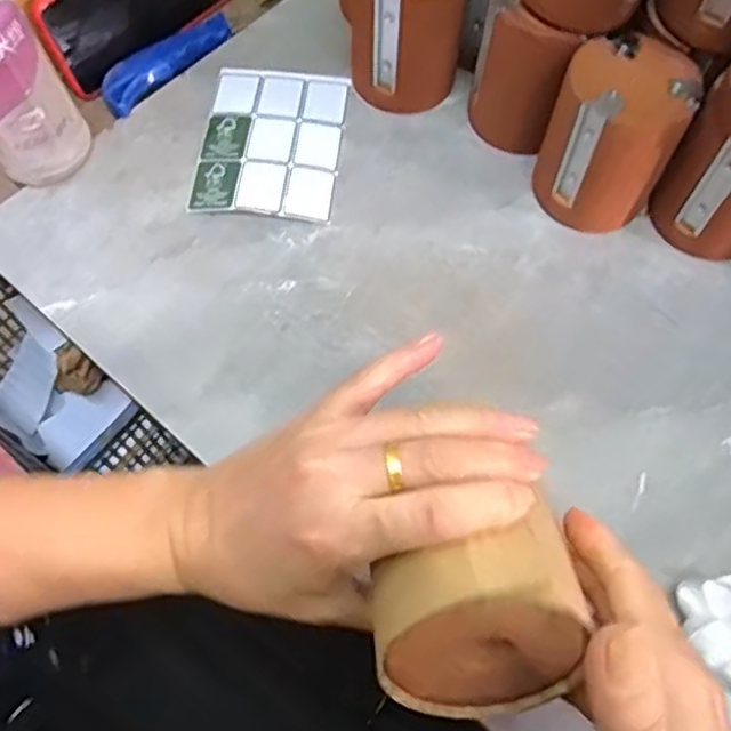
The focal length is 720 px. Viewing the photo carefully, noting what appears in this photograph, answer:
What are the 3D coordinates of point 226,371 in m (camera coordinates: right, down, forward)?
(-0.086, 0.004, 0.449)

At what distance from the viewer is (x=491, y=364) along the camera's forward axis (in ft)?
1.492

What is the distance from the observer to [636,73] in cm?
42.7

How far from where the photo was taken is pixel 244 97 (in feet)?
1.784

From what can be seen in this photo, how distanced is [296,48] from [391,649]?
0.486 metres

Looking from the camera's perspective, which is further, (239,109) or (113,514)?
(239,109)

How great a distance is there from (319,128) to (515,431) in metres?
0.317

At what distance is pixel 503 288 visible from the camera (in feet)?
1.568

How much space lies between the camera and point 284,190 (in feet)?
1.662

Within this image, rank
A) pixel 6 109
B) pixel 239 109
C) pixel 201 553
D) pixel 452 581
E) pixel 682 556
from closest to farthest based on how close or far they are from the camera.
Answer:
1. pixel 452 581
2. pixel 201 553
3. pixel 682 556
4. pixel 6 109
5. pixel 239 109

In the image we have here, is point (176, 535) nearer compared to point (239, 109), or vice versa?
point (176, 535)

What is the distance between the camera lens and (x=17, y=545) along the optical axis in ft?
0.946

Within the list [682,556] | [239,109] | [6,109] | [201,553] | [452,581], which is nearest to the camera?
[452,581]

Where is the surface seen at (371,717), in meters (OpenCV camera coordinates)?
(0.004, 0.252, 0.515)

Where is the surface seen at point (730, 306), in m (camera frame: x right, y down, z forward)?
(0.238, -0.038, 0.471)

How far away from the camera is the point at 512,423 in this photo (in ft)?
1.026

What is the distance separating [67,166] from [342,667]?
0.411 m

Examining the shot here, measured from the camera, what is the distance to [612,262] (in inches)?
19.13

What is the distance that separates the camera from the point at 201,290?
47.3 cm

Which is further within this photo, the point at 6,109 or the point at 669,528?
the point at 6,109

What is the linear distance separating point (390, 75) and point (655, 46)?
177mm

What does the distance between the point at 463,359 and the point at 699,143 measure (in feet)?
0.630

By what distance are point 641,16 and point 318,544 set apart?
0.381 m
